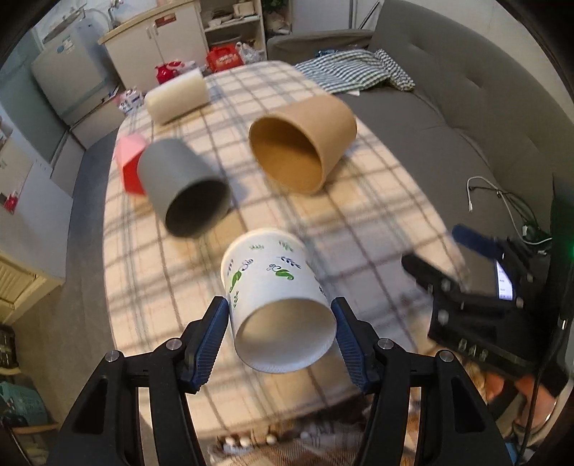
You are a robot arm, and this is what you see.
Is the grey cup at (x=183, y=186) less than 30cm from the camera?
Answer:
Yep.
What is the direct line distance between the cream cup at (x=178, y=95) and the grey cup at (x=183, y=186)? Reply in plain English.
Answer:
Estimated: 23.3cm.
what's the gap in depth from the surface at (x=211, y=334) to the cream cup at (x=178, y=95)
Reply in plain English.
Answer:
17.5cm behind.
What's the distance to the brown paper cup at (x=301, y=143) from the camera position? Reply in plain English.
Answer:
Depth: 24.6cm.
